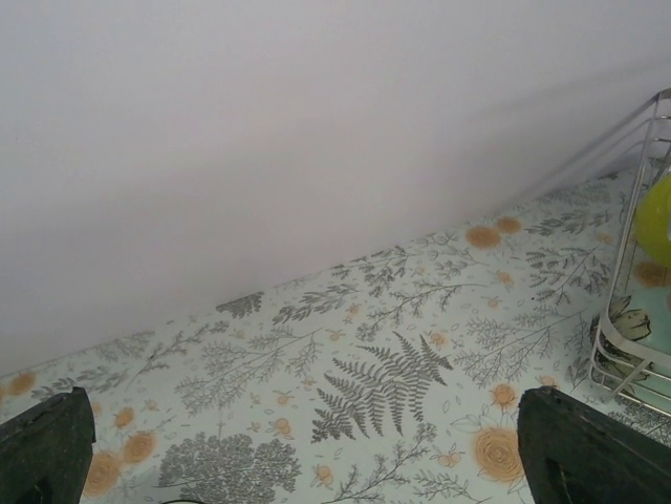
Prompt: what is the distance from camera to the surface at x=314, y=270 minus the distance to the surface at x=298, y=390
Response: Roughly 104 mm.

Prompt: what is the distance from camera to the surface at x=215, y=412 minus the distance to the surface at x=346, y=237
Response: Roughly -97 mm.

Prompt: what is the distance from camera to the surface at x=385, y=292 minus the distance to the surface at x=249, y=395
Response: Roughly 80 mm.

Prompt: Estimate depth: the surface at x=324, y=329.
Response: Roughly 504 mm.

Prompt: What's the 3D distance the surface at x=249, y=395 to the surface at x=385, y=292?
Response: Roughly 192 mm.

